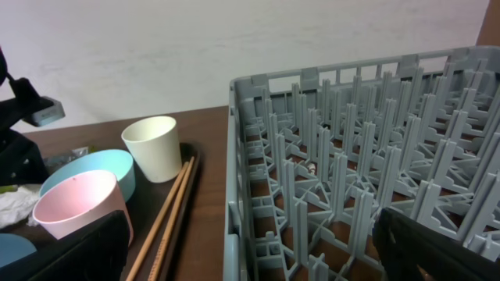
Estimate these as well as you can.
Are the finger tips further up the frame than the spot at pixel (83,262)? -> yes
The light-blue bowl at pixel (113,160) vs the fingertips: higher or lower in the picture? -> higher
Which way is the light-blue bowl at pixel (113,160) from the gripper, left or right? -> left
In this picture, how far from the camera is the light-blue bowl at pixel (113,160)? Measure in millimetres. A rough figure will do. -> approx. 387 millimetres
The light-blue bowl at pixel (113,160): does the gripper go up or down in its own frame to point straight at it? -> down
